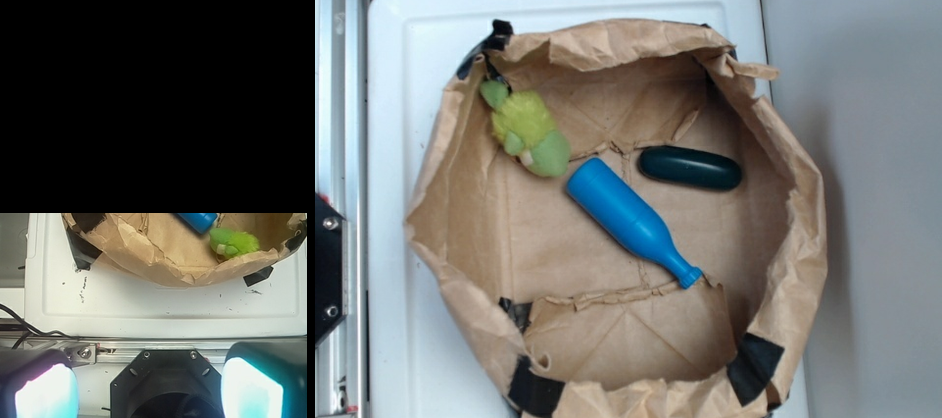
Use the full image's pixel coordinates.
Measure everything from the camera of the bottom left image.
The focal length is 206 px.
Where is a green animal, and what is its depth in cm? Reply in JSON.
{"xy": [236, 243], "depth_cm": 23.5}
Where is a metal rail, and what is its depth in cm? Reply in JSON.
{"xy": [133, 344], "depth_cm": 27.9}
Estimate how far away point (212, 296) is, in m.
0.281
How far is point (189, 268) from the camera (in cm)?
27.6
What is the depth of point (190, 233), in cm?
28.2
